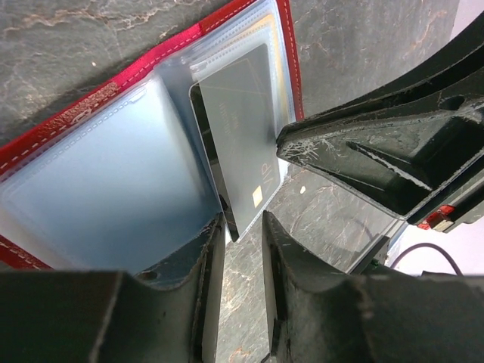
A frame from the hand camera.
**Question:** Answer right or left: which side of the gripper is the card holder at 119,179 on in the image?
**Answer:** left

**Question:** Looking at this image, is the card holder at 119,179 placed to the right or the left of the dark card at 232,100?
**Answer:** left

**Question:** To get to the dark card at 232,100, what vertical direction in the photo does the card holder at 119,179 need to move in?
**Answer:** up

